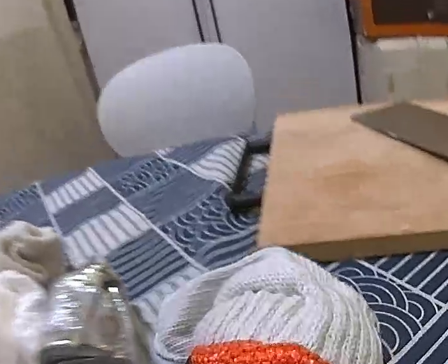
closest to lens, the wooden cutting board near (x=353, y=199) or the surface at (x=182, y=192) = the wooden cutting board near (x=353, y=199)
viewer distance to the white chair near (x=180, y=97) = 93 centimetres
d(the white chair near (x=180, y=97), the surface at (x=182, y=192)) = 59 centimetres
the surface at (x=301, y=70)/the surface at (x=445, y=360) closer to camera = the surface at (x=445, y=360)
the surface at (x=445, y=317) camera distance = 18 centimetres
dist the surface at (x=445, y=360) to the wooden cutting board near (x=353, y=199) = 14 centimetres
depth at the surface at (x=367, y=314) = 10 centimetres
camera range to the surface at (x=127, y=87) = 96 centimetres
